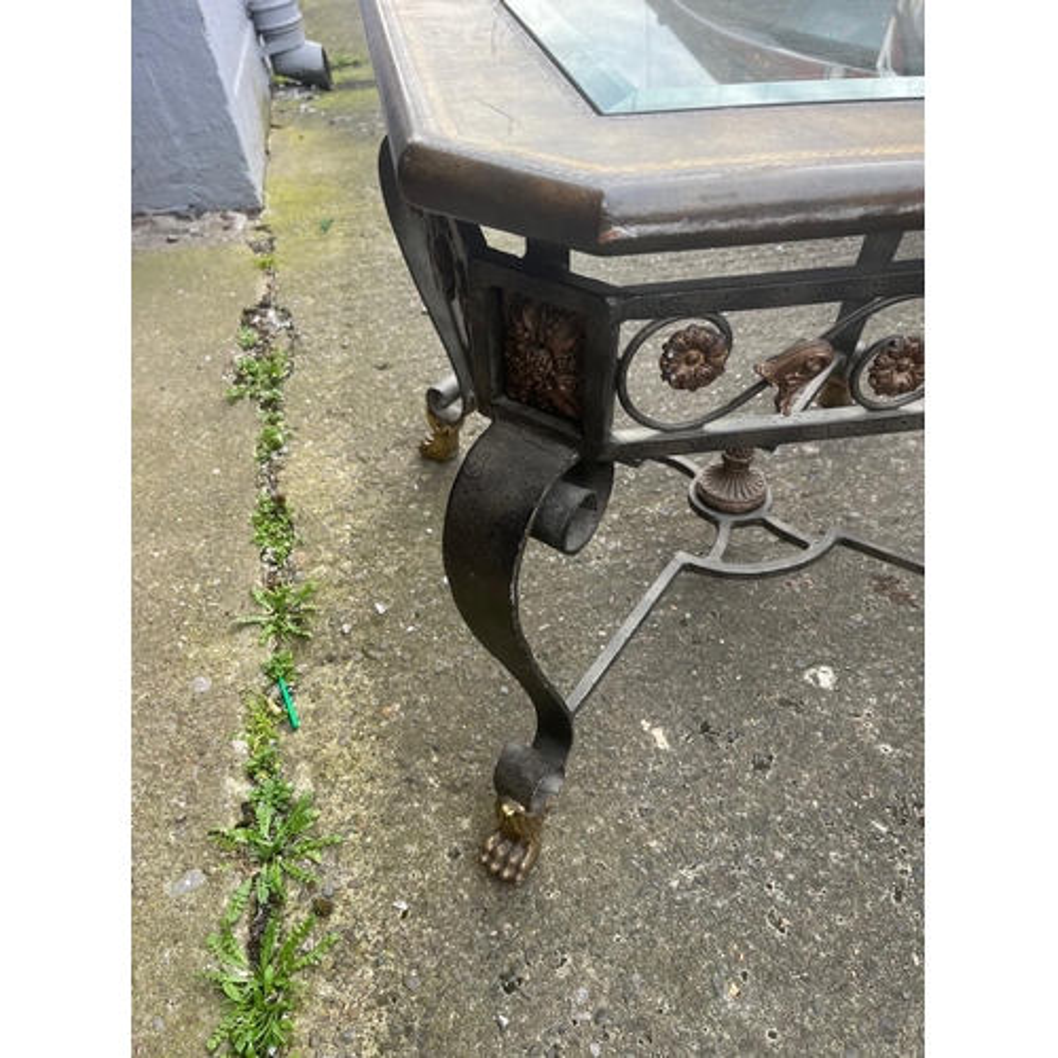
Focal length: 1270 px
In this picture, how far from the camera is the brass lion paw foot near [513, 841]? about 1.22 metres
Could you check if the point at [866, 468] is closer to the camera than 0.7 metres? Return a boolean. false
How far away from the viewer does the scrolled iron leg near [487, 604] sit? about 1.08 metres
